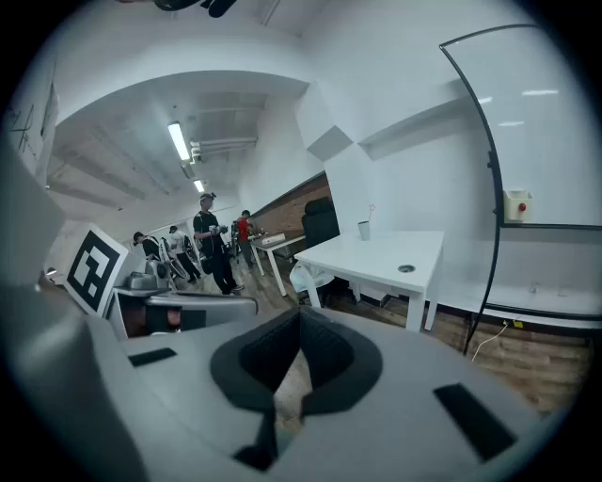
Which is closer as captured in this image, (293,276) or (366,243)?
(366,243)

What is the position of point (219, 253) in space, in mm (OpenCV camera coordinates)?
(-1342, 245, 2152)

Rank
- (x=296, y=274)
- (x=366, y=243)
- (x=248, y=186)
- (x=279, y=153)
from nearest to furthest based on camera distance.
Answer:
(x=366, y=243), (x=296, y=274), (x=279, y=153), (x=248, y=186)

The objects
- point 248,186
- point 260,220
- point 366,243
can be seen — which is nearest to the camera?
point 366,243

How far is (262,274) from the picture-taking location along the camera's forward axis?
2.904 metres

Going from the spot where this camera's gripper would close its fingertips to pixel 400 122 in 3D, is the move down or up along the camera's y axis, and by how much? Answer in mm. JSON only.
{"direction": "up", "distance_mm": 805}

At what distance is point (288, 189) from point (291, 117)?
1035 mm

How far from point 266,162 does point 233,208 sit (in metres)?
3.156

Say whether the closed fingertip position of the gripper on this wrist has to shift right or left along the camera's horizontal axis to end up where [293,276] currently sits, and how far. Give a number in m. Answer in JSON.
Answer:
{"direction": "left", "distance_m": 0.064}

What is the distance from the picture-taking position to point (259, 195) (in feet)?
11.057

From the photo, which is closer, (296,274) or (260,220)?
(296,274)

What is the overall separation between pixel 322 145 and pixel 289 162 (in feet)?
3.044

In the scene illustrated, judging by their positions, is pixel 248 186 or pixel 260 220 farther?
pixel 260 220

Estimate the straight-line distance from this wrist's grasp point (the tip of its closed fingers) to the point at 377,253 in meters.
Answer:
0.680

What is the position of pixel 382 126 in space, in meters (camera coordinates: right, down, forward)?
(0.558, -0.771, 0.746)

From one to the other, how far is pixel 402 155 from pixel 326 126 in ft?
2.012

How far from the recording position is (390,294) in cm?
46.7

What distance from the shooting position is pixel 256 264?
366.0 centimetres

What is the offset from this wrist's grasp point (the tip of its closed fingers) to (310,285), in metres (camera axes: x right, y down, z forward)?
(0.083, 0.307, 0.953)

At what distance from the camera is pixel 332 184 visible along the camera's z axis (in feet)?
4.295

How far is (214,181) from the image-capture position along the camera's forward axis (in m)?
4.443

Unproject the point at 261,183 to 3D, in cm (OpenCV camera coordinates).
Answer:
(-90.9, -126.8, 304.3)

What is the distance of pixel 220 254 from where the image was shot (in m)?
2.173

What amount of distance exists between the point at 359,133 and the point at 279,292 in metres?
2.129

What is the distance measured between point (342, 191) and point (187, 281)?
4.870m

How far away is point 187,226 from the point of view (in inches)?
173.54

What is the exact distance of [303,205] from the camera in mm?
2217
